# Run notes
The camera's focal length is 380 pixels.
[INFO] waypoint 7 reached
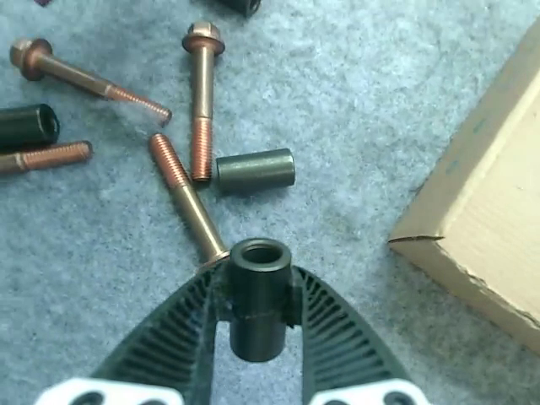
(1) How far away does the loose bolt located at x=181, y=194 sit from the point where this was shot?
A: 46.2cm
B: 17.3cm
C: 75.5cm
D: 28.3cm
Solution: B
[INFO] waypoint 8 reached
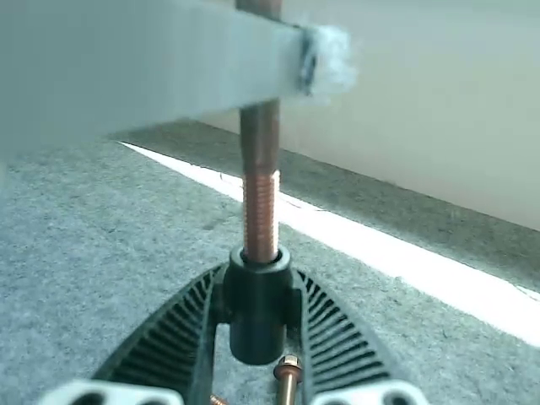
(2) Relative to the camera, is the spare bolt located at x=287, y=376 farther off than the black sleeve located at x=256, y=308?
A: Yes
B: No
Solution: A
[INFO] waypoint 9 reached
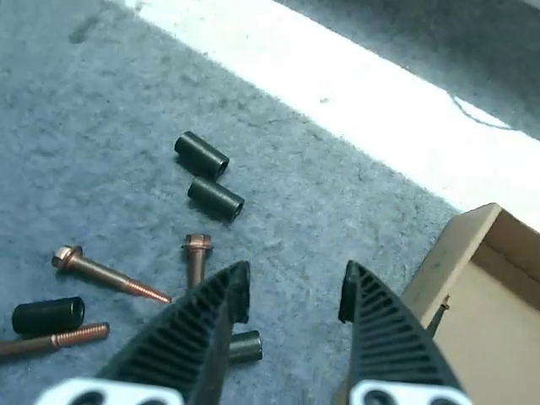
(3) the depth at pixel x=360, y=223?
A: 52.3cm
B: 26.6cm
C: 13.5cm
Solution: B
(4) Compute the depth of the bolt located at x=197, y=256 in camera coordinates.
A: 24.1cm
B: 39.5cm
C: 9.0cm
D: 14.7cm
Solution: A
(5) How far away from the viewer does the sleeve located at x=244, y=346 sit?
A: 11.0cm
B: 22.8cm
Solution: B
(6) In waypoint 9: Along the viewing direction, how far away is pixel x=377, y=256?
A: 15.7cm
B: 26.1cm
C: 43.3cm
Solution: B
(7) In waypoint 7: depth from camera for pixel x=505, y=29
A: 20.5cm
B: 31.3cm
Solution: A
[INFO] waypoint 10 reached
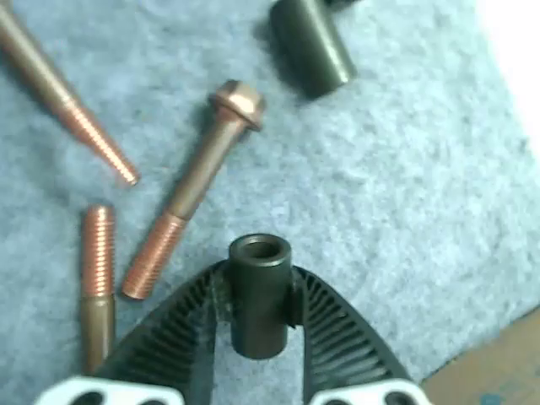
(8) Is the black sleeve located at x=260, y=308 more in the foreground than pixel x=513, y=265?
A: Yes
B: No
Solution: A
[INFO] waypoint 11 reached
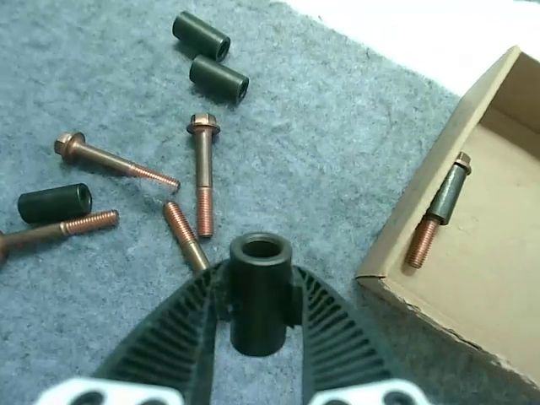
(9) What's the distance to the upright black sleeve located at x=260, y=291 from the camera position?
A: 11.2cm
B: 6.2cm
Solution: A
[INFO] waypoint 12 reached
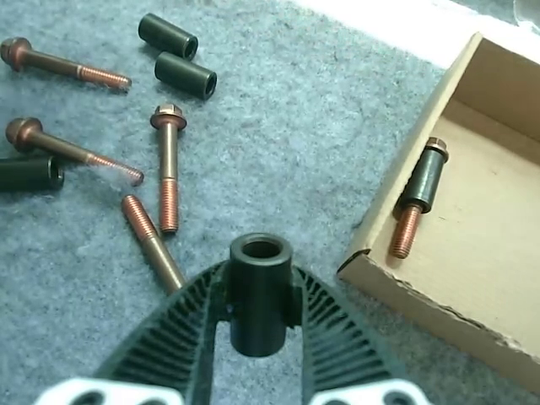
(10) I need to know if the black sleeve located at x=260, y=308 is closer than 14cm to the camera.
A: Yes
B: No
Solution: A
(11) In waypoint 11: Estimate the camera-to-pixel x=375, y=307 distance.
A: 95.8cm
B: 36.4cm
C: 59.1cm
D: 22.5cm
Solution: D
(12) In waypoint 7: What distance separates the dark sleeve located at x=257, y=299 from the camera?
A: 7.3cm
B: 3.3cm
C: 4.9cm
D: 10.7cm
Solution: D
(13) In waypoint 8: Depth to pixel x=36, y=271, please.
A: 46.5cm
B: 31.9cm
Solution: B
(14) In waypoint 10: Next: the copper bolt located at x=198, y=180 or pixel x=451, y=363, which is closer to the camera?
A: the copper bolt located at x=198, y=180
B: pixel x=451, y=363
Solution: A
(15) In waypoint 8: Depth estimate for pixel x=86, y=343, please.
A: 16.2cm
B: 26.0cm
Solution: B
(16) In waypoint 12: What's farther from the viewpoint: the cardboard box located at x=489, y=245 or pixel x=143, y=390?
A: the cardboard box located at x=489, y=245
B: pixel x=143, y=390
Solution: A
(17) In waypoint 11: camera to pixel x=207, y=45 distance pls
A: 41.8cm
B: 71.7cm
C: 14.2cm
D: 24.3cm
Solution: D
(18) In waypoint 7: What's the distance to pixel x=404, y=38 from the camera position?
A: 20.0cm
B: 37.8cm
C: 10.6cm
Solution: A
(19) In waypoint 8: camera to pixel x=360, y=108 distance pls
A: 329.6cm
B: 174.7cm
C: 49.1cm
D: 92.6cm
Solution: C
